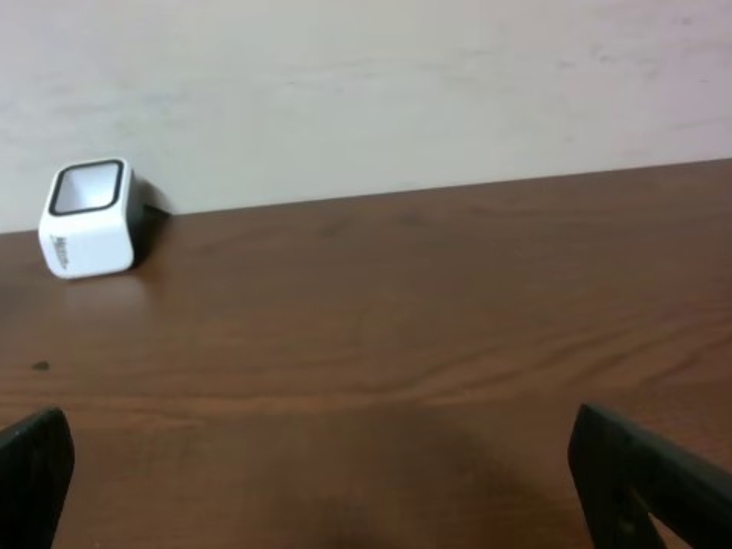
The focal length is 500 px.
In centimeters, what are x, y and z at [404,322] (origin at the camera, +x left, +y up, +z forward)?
(-3.0, -3.8, 39.6)

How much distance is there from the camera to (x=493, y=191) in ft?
1.966

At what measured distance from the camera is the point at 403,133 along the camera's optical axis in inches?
22.39

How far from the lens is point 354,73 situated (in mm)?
528

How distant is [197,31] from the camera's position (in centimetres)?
48.9

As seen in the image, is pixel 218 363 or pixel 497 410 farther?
pixel 218 363

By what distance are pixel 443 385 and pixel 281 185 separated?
34.5cm

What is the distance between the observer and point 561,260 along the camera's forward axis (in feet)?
1.523

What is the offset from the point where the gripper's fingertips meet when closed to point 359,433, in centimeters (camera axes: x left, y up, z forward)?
(-0.5, -6.3, 21.0)

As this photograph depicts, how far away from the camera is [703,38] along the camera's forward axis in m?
0.547

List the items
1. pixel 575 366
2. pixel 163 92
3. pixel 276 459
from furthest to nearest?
pixel 163 92
pixel 575 366
pixel 276 459

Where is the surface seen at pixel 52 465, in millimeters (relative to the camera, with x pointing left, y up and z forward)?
(55, -34, 82)

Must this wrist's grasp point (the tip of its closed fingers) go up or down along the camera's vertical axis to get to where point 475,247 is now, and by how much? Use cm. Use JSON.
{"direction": "up", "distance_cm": 6.0}

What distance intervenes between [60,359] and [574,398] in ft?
1.248

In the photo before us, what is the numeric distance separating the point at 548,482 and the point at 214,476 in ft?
0.606

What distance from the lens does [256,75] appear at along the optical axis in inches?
20.40

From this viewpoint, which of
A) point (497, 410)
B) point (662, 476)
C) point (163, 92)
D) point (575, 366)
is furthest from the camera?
point (163, 92)

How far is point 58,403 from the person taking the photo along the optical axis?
0.334 metres

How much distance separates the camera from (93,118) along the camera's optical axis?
20.63 inches

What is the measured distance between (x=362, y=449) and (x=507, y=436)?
0.085 m

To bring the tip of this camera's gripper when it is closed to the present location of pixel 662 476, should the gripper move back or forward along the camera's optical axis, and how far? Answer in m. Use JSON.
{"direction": "back", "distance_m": 0.017}

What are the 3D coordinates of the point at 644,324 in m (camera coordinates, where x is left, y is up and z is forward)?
(-0.201, -0.036, 0.382)

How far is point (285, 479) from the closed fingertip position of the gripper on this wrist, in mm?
204

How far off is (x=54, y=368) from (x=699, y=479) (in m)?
0.418

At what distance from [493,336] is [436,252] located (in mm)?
132

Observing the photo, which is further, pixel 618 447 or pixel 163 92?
pixel 163 92

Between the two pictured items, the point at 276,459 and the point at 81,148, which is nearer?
the point at 276,459
